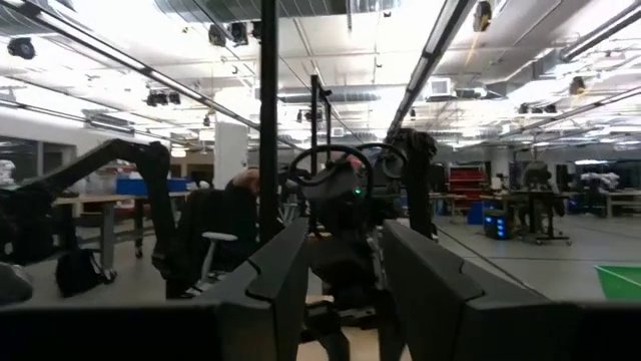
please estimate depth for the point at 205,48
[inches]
Somewhere near 136.4 in.

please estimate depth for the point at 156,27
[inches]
Somewhere near 119.8 in.

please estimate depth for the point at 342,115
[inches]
Somewhere near 207.3 in.

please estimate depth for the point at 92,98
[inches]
Somewhere near 192.7 in.

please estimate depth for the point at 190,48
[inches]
Somewhere near 136.4 in.

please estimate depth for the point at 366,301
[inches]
Somewhere near 13.0 in.

